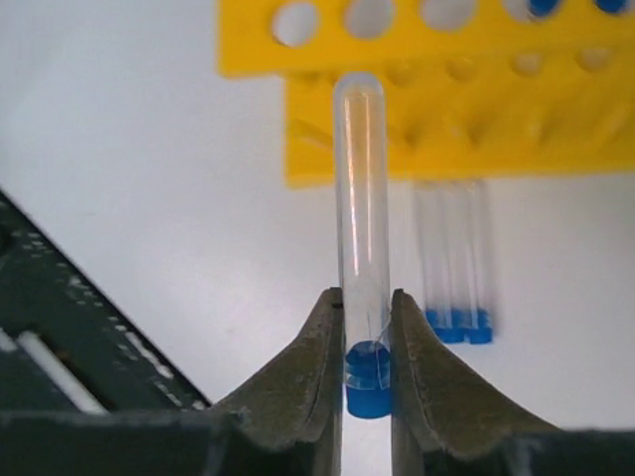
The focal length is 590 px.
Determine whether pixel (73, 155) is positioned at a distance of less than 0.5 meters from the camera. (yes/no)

yes

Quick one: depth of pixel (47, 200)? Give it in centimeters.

39.2 centimeters

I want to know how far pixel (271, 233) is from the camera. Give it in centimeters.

34.2 centimeters

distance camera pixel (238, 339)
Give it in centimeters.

34.7 centimeters

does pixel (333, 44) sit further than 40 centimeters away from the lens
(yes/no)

no

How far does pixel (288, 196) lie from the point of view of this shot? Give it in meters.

0.339 meters

